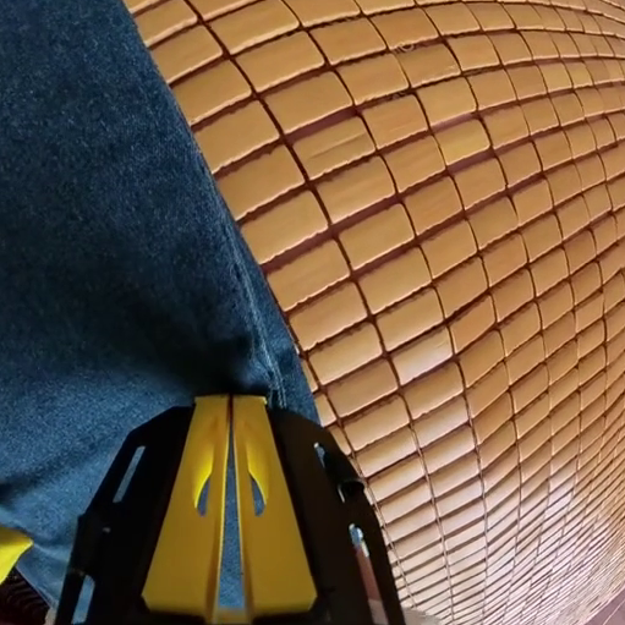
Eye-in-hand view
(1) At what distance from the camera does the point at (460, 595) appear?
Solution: ~0.276 metres
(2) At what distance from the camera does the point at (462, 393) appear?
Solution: ~0.228 metres
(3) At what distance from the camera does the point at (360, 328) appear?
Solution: ~0.199 metres
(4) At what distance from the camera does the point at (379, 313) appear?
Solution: ~0.202 metres
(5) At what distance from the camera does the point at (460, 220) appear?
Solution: ~0.210 metres
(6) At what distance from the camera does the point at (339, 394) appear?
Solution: ~0.202 metres
